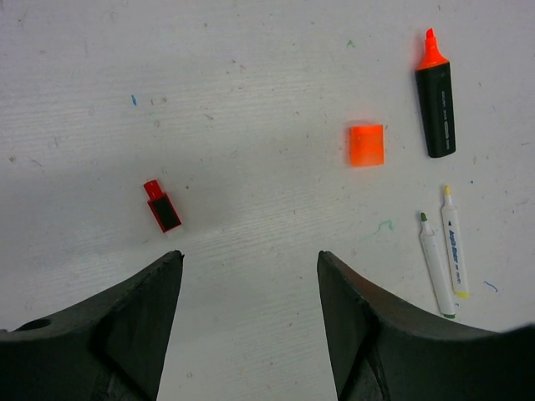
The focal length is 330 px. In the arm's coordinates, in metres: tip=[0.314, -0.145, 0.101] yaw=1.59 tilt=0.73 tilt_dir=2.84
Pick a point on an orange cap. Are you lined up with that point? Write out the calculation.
Orange cap: at (366, 148)
Going straight down, the gripper lands at: (224, 218)
Offset right in the image ≈ 0.106 m
Offset up in the image ≈ 0.051 m
Image right, in the arm's axes = (cos(yaw), sin(yaw)) = (cos(1.59), sin(1.59)) = (-0.019, 1.000)
Image up, in the arm's axes = (-sin(yaw), cos(yaw)) = (-1.000, -0.019)
Move = offset right × image right + offset up × image up = 0.106 × (-0.019, 1.000) + 0.051 × (-1.000, -0.019) = (-0.053, 0.105) m
Goal = tip + move = (0.314, -0.145) + (-0.053, 0.105) = (0.261, -0.040) m
Length of the move = √((-0.053)² + 0.105²) = 0.118 m
Lined up (within 0.02 m)? 0.118 ≥ 0.02, so no
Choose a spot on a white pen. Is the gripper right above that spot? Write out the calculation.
White pen: at (450, 219)
Going straight down, the gripper lands at: (224, 218)
Offset right in the image ≈ 0.202 m
Offset up in the image ≈ -0.011 m
Image right, in the arm's axes = (cos(yaw), sin(yaw)) = (cos(1.59), sin(1.59)) = (-0.019, 1.000)
Image up, in the arm's axes = (-sin(yaw), cos(yaw)) = (-1.000, -0.019)
Move = offset right × image right + offset up × image up = 0.202 × (-0.019, 1.000) + (-0.011) × (-1.000, -0.019) = (0.007, 0.202) m
Goal = tip + move = (0.314, -0.145) + (0.007, 0.202) = (0.321, 0.057) m
Length of the move = √(0.007² + 0.202²) = 0.202 m
Lined up (within 0.02 m)? 0.202 ≥ 0.02, so no
